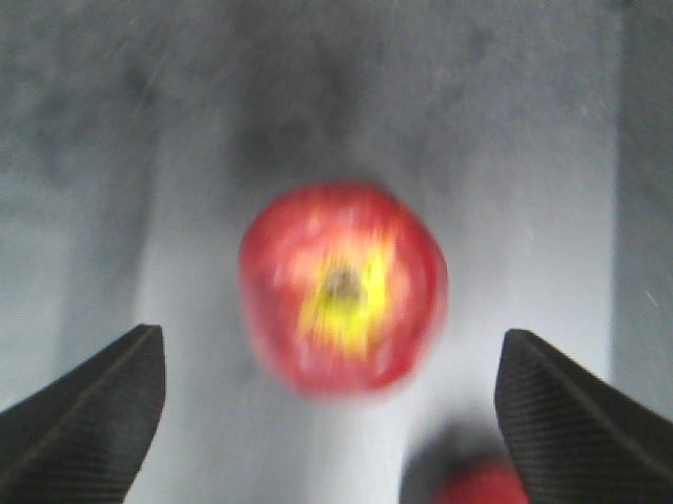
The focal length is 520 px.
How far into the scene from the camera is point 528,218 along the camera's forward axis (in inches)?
9.32

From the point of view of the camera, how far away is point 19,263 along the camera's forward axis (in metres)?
0.235

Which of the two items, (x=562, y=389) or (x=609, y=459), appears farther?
(x=562, y=389)

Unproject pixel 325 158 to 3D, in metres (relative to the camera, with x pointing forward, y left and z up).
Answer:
(0.239, 0.004, 0.036)

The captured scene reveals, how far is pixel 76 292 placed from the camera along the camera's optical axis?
0.234 m

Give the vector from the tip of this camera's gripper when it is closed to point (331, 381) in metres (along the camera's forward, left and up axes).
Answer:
(0.036, 0.001, -0.013)

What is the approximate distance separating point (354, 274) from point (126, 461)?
0.258 feet

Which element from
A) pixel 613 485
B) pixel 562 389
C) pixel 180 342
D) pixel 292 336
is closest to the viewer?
pixel 613 485

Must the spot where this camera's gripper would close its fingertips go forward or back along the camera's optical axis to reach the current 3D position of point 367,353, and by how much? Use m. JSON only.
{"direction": "forward", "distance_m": 0.033}

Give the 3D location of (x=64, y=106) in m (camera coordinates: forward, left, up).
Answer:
(0.241, 0.123, 0.059)

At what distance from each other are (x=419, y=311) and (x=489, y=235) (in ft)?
0.312

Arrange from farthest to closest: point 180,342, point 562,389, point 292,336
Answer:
point 180,342, point 292,336, point 562,389

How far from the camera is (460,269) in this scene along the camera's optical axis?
23.5 cm

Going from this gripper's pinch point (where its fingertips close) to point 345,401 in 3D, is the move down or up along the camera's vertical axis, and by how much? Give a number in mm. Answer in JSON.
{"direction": "down", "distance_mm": 42}

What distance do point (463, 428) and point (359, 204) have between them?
0.408 ft

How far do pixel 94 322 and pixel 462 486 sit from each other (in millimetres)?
175

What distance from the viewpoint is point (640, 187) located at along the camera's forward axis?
0.779 ft

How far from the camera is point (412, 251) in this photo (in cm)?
15.5

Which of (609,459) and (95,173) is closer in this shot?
(609,459)

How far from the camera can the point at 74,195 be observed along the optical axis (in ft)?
0.778

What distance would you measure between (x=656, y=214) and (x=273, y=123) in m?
0.177

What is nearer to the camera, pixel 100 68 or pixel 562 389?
pixel 562 389

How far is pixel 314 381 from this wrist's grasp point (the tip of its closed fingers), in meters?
0.039

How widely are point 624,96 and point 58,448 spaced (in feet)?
0.840

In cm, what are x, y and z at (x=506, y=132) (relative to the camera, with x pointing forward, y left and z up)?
(23.9, -7.8, 4.7)

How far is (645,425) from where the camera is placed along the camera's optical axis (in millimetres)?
81

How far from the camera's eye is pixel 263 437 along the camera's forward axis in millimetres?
230
